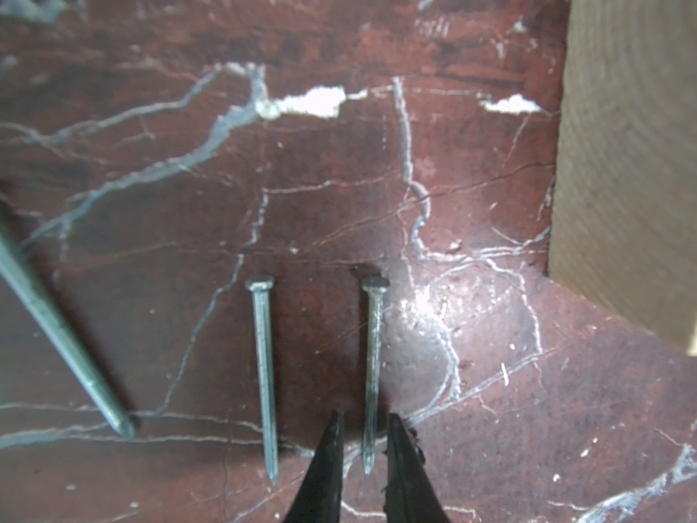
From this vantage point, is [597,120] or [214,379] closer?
[597,120]

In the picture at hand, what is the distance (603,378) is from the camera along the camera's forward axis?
0.106 meters

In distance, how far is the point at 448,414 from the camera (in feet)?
0.334

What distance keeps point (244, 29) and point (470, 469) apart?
0.148 meters

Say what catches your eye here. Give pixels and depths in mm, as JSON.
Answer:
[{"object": "nail", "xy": [373, 353], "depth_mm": 89}]

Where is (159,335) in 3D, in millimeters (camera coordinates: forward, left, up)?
(82, 51, -19)

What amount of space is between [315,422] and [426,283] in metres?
0.055

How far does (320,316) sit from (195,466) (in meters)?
0.062

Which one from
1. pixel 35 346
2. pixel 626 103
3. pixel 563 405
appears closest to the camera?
pixel 626 103

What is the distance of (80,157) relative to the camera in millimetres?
68

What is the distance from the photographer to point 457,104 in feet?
0.239

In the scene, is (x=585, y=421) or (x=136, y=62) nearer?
(x=136, y=62)

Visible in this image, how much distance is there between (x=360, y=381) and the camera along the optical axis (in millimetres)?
94

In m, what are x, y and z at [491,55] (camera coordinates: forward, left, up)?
(0.070, -0.035, 0.048)

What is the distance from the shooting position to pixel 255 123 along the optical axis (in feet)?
0.228

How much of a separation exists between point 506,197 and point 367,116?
0.146 feet

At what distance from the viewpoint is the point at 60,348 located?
77mm

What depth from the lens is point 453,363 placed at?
0.096 meters
